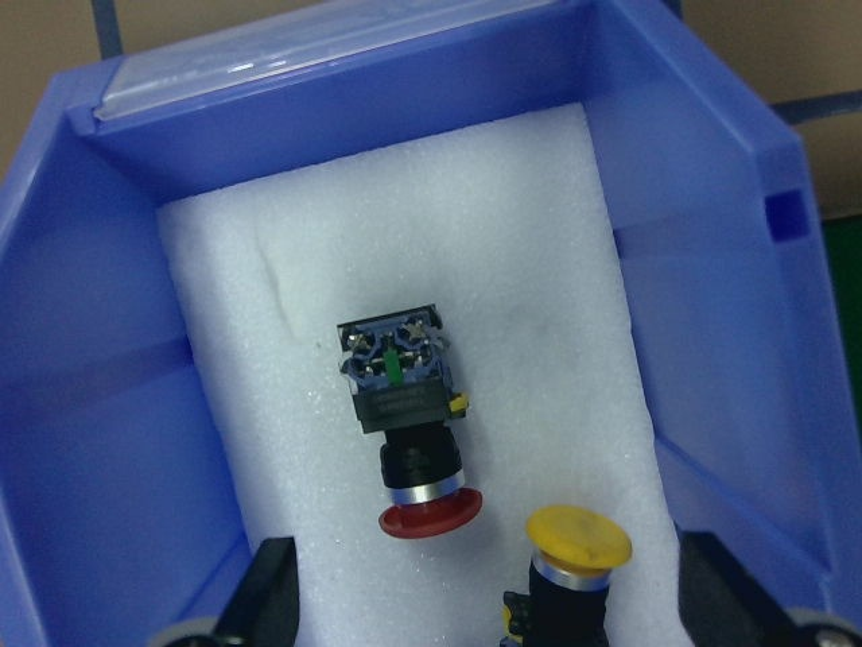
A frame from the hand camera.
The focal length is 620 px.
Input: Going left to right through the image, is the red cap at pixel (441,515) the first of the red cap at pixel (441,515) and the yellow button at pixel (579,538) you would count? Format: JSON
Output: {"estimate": "yes"}
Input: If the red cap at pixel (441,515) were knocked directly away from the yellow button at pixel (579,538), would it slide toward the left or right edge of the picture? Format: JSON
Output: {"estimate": "left"}
